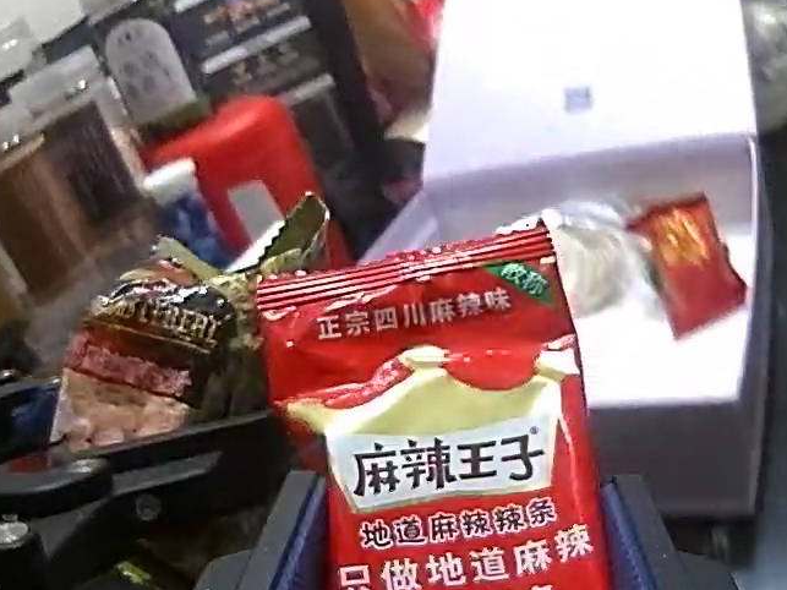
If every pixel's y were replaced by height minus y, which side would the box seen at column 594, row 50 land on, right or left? Right
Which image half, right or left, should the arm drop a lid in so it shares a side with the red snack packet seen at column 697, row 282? Right
